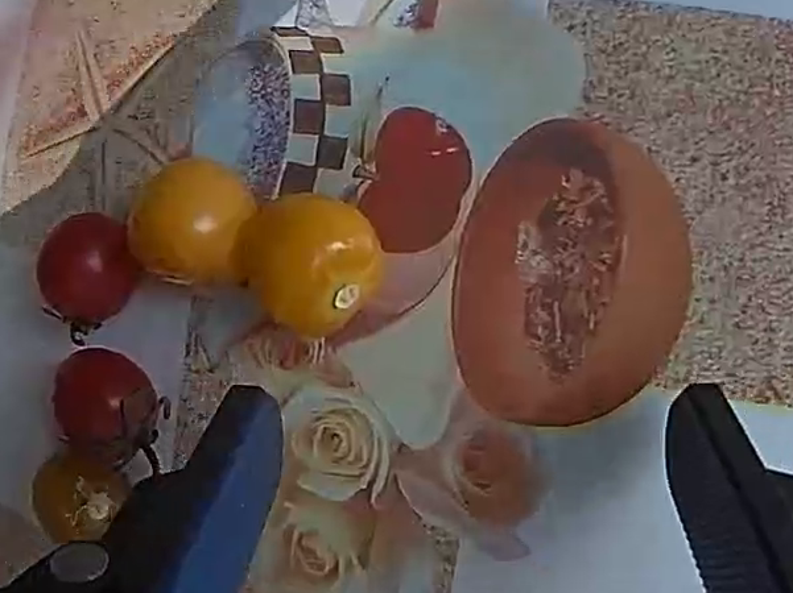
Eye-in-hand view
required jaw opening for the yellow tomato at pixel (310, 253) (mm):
24
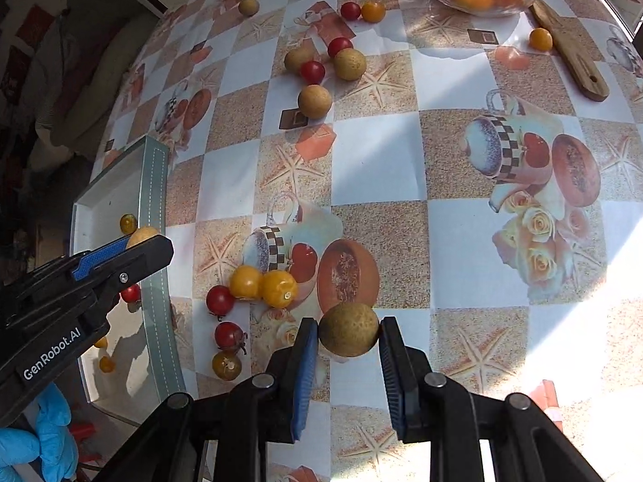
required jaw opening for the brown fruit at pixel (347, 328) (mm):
24
